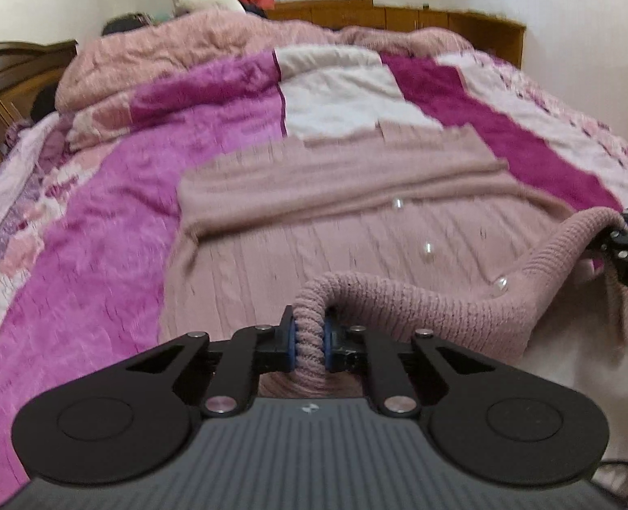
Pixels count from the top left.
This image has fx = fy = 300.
| the point at column 281, row 308 depth | 23.3 centimeters |
| real distance the patchwork quilt at column 120, row 215 to the point at column 414, row 63 | 76.0 centimeters |
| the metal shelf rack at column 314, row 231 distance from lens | not in view |
